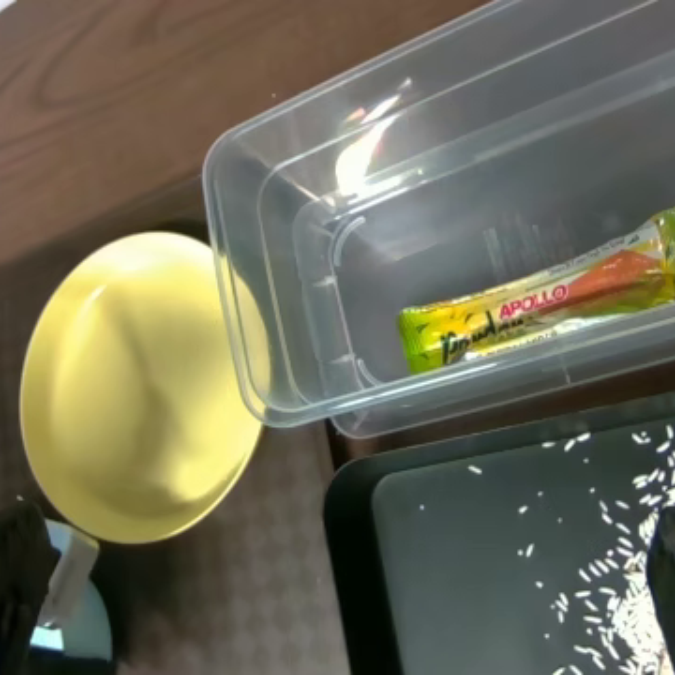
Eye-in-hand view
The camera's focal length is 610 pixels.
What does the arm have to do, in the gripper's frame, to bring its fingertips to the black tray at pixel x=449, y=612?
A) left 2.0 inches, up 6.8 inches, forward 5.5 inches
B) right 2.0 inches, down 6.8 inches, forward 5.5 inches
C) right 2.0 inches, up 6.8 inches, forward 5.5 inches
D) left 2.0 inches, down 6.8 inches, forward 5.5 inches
B

